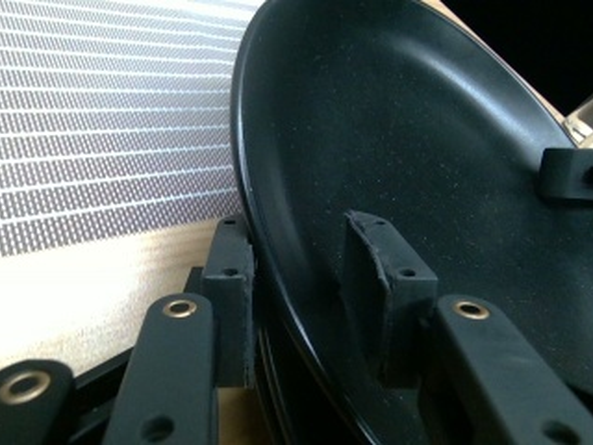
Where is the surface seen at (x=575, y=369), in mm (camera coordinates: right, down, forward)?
(114, 61, 174)

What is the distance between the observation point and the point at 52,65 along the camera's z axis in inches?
6.58

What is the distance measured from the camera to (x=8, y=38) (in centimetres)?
16.4

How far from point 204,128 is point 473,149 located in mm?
137

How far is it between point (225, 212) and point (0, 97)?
9.7 centimetres

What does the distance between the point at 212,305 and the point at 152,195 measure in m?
0.092

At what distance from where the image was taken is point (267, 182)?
0.114 m

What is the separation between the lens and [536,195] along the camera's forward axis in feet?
0.706

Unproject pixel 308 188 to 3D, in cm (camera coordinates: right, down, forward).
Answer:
(0.4, -1.2, 13.8)

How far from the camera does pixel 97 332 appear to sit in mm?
115

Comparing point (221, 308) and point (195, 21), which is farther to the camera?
point (195, 21)

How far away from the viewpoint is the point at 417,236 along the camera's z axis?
17.5cm

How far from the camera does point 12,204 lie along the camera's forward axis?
4.88 inches

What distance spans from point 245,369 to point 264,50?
0.364 ft

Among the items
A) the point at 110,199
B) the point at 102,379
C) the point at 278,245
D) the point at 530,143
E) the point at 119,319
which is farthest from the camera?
the point at 530,143

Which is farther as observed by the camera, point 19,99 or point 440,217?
point 440,217

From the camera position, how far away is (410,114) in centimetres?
20.2
